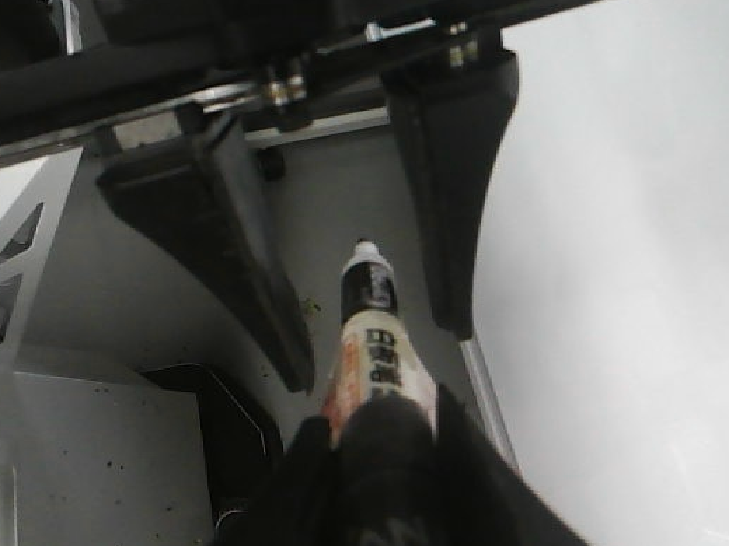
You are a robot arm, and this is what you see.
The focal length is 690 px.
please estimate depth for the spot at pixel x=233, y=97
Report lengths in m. 0.138 m
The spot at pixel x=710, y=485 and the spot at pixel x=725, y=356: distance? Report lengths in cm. 6.5 cm
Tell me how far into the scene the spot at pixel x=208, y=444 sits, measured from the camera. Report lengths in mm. 949 mm
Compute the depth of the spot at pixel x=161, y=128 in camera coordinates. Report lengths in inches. 5.5 in
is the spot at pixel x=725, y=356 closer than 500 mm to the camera Yep
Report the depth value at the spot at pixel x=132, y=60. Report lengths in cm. 12.7 cm
